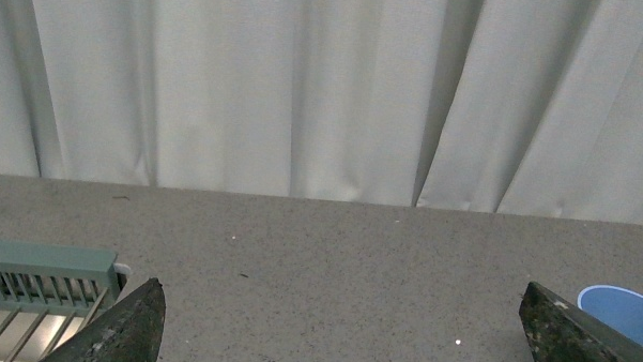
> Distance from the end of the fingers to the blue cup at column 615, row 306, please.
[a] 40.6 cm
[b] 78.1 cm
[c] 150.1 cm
[a]
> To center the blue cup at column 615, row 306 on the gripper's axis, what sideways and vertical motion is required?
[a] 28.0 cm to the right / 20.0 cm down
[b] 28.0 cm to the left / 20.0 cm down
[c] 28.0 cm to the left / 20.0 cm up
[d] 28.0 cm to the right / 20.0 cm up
[a]
